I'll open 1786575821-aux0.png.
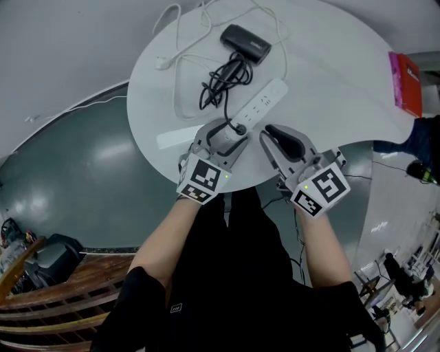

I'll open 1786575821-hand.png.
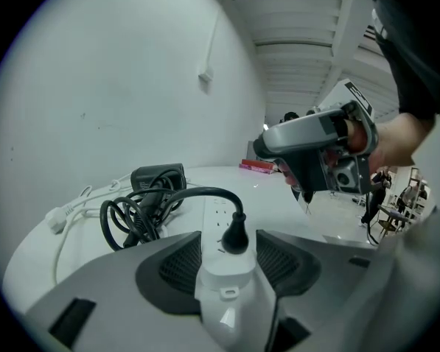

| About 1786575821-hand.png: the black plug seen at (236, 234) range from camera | 3.5 inches |
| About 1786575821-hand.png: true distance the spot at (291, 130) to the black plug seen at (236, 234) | 4.1 inches |
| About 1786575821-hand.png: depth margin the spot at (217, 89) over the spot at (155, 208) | 21.0 inches |
